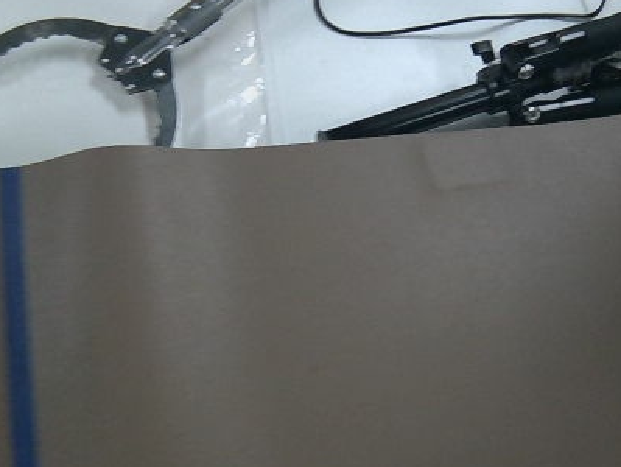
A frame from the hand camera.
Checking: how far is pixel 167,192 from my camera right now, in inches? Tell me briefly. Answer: Pixel 167,192 sits 13.8 inches from the camera.
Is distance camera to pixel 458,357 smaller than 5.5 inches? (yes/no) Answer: no
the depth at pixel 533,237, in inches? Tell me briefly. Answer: The camera depth at pixel 533,237 is 14.3 inches.
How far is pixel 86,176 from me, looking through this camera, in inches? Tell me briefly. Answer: Pixel 86,176 appears at a camera distance of 13.7 inches.
